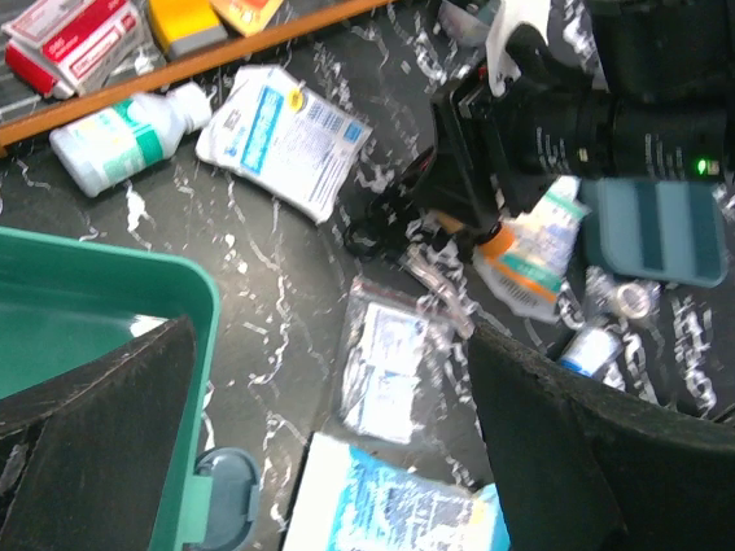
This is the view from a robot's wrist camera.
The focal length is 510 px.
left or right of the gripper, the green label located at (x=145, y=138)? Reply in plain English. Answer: With respect to the fingers, the green label located at (x=145, y=138) is located on the left.
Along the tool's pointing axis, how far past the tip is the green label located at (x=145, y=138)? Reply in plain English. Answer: The gripper's remaining advance to be level with the green label located at (x=145, y=138) is 18.8 cm.
